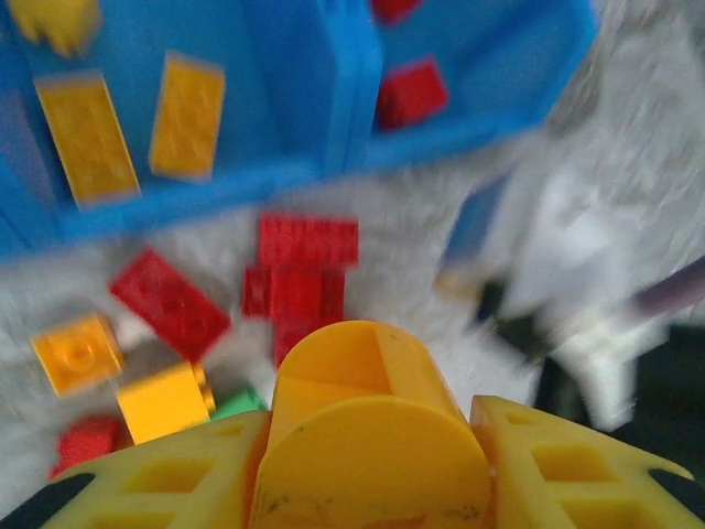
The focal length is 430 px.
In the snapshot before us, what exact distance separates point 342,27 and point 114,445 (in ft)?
0.774

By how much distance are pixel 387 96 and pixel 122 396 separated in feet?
0.779

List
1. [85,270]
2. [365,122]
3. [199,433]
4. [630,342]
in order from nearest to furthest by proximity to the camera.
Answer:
[199,433]
[630,342]
[365,122]
[85,270]

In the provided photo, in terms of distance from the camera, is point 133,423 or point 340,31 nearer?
point 340,31

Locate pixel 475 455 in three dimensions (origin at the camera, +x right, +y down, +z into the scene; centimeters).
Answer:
(1.8, 2.9, 6.6)

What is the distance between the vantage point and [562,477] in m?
0.064

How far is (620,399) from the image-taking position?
14.5cm

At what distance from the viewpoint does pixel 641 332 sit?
15.2cm

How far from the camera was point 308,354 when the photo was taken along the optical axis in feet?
0.294

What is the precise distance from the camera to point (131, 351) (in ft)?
0.822

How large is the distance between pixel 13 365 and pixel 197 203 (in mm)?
134

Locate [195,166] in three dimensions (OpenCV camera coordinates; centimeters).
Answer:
(-9.2, -5.6, 24.4)

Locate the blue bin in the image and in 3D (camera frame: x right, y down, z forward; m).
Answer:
[332, 77], at (-0.012, -0.084, 0.193)

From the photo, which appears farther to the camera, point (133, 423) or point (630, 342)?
point (133, 423)

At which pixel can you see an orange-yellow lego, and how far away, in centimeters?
(364, 376), 8.3 centimeters

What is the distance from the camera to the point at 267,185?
0.761 ft

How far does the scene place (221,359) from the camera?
0.269 metres

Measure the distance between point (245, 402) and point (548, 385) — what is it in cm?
16.6

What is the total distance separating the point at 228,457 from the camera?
0.067 metres
